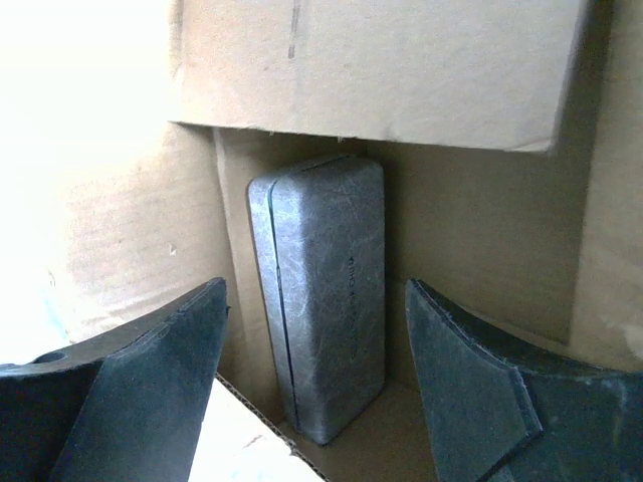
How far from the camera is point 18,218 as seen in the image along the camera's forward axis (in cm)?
14.3

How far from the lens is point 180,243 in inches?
7.31

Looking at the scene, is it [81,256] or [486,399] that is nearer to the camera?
[486,399]

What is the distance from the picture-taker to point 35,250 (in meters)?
0.149

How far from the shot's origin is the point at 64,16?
0.139 meters

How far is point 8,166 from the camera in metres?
0.138

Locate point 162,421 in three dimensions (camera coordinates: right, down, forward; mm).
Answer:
(-38, 42, 90)

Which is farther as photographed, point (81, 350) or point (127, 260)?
point (127, 260)

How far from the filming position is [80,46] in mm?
144

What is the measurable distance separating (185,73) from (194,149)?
32mm

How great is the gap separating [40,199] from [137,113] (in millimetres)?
49

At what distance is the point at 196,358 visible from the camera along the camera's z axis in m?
0.108

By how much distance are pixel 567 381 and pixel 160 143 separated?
16.9cm

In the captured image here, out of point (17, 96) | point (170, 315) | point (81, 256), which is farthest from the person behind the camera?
point (81, 256)

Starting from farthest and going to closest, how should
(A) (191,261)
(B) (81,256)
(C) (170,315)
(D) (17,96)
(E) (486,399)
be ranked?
(A) (191,261) → (B) (81,256) → (D) (17,96) → (C) (170,315) → (E) (486,399)

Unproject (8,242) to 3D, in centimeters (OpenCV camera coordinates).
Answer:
(-11.7, 0.1, 14.3)

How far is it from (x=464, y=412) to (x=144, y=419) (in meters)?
0.068

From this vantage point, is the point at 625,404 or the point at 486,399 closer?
the point at 625,404

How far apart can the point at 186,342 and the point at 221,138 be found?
0.375ft

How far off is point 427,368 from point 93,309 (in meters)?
0.140

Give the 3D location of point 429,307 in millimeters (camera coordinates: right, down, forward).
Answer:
(28, 19, 110)

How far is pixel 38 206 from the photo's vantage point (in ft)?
0.479

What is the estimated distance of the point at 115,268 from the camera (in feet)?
0.554
